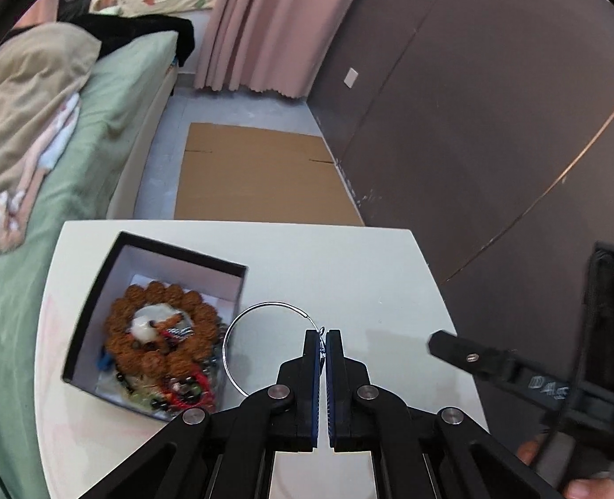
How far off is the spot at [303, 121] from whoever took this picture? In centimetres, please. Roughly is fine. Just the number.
141
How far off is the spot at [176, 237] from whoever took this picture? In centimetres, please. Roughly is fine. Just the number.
25
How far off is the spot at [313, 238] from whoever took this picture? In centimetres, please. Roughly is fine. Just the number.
30
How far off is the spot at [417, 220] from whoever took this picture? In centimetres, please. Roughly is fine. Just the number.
79
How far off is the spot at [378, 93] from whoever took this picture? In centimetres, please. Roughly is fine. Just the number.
94
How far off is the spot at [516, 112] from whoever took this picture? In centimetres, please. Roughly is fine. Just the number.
45
